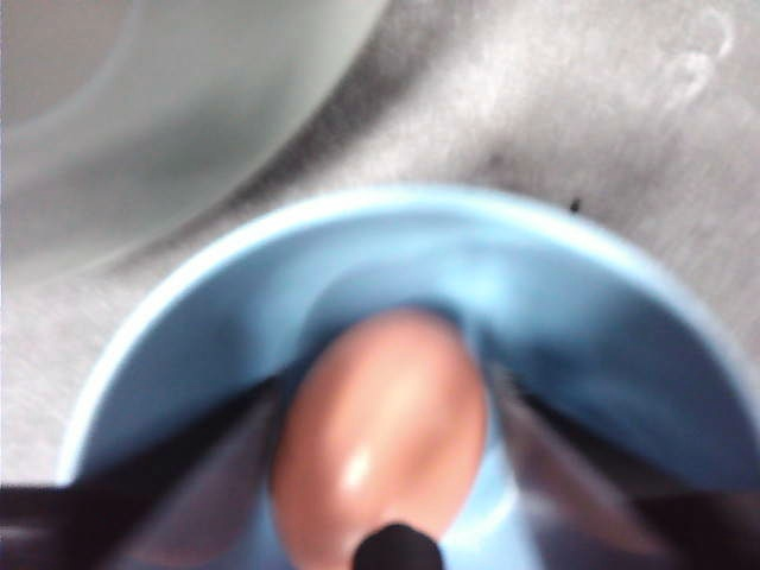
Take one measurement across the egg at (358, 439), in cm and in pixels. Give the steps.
Actual size ≈ 4.6 cm
Opposite edges: (279, 439), (485, 439)
Apparent size = 485 - 279 = 206 px
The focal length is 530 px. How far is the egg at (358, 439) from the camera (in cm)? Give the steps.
Distance = focal length × actual size / apparent size = 530 × 4.6 / 206 = 11.8 cm
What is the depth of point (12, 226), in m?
0.119
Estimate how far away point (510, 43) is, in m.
0.147
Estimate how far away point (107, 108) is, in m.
0.142
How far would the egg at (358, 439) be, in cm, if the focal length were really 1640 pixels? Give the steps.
Distance = focal length × actual size / apparent size = 1640 × 4.6 / 206 = 36.6 cm
